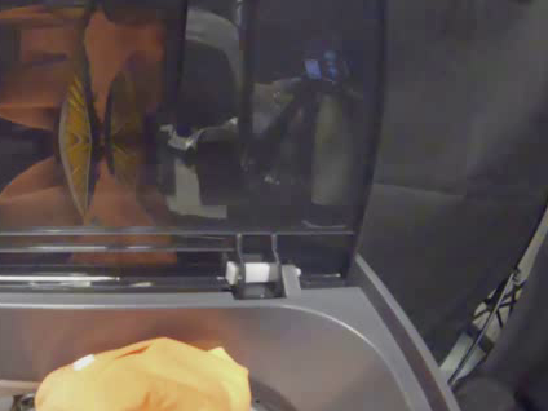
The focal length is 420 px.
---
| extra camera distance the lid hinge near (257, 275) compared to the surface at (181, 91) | 3.2 cm. |
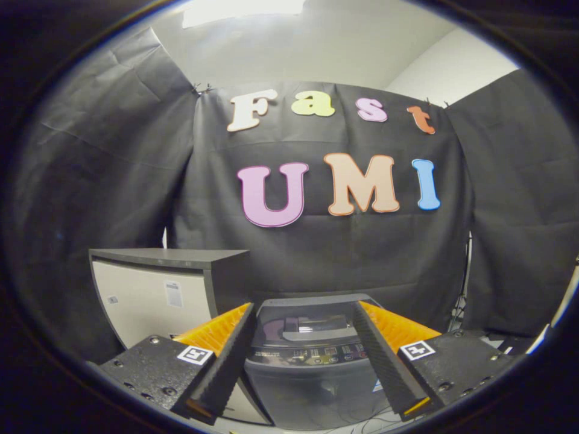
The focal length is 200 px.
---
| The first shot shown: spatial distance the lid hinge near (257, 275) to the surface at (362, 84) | 12.9 cm. |
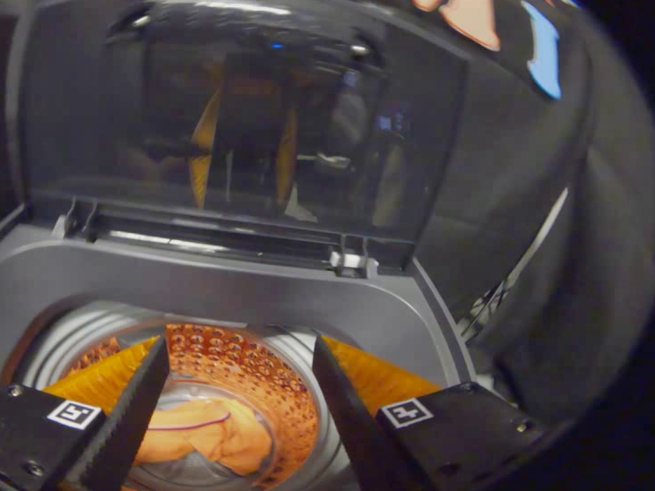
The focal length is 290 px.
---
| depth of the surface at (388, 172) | 22.2 cm. |
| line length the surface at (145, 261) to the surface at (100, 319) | 8.4 cm. |
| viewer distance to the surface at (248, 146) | 18.6 cm. |
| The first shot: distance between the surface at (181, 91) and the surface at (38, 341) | 16.0 cm. |
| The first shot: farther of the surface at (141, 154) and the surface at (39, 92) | The surface at (141, 154). |
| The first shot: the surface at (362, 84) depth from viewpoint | 21.7 cm. |
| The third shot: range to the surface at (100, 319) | 18.6 cm. |
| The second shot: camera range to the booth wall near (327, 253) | 77.2 cm. |
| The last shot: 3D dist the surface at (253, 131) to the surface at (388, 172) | 10.8 cm. |
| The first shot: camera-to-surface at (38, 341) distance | 17.7 cm. |
